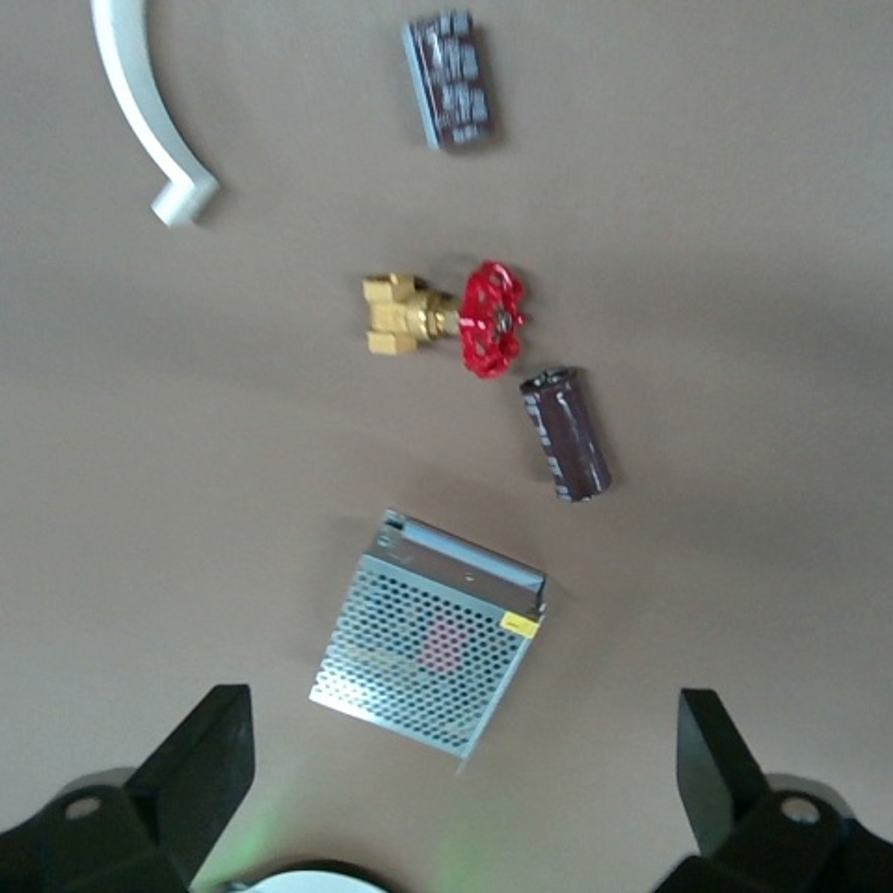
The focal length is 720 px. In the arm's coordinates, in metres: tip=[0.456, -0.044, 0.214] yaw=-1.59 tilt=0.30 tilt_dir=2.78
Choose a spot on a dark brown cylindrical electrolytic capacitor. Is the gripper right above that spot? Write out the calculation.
Dark brown cylindrical electrolytic capacitor: at (555, 404)
Spot straight below the gripper: (531, 431)
Offset right in the picture ≈ 0.012 m
Offset up in the picture ≈ 0.015 m
Picture right, in the arm's axes = (cos(yaw), sin(yaw)) = (cos(-1.59), sin(-1.59)) = (-0.019, -1.000)
Picture up, in the arm's axes = (-sin(yaw), cos(yaw)) = (1.000, -0.019)
Move = offset right · picture right + offset up · picture up = 0.012 · (-0.019, -1.000) + 0.015 · (1.000, -0.019) = (0.015, -0.012) m
New position = tip + move = (0.456, -0.044) + (0.015, -0.012) = (0.471, -0.056) m
Distance to move = √(0.015² + (-0.012)²) = 0.019 m
Lined up (within 0.02 m)? 0.019 < 0.02, so yes
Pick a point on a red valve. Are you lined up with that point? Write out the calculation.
Red valve: at (490, 317)
Spot straight below the gripper: (531, 431)
Offset right in the picture ≈ -0.016 m
Offset up in the picture ≈ 0.059 m
Picture right, in the arm's axes = (cos(yaw), sin(yaw)) = (cos(-1.59), sin(-1.59)) = (-0.019, -1.000)
Picture up, in the arm's axes = (-sin(yaw), cos(yaw)) = (1.000, -0.019)
Move = offset right · picture right + offset up · picture up = -0.016 · (-0.019, -1.000) + 0.059 · (1.000, -0.019) = (0.059, 0.015) m
New position = tip + move = (0.456, -0.044) + (0.059, 0.015) = (0.515, -0.029) m
Distance to move = √(0.059² + 0.015²) = 0.061 m
Lined up (within 0.02 m)? 0.061 ≥ 0.02, so no
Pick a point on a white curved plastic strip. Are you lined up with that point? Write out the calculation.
White curved plastic strip: at (121, 32)
Spot straight below the gripper: (531, 431)
Offset right in the picture ≈ -0.172 m
Offset up in the picture ≈ 0.176 m
Picture right, in the arm's axes = (cos(yaw), sin(yaw)) = (cos(-1.59), sin(-1.59)) = (-0.019, -1.000)
Picture up, in the arm's axes = (-sin(yaw), cos(yaw)) = (1.000, -0.019)
Move = offset right · picture right + offset up · picture up = -0.172 · (-0.019, -1.000) + 0.176 · (1.000, -0.019) = (0.179, 0.169) m
New position = tip + move = (0.456, -0.044) + (0.179, 0.169) = (0.635, 0.125) m
Distance to move = √(0.179² + 0.169²) = 0.246 m
Lined up (within 0.02 m)? 0.246 ≥ 0.02, so no
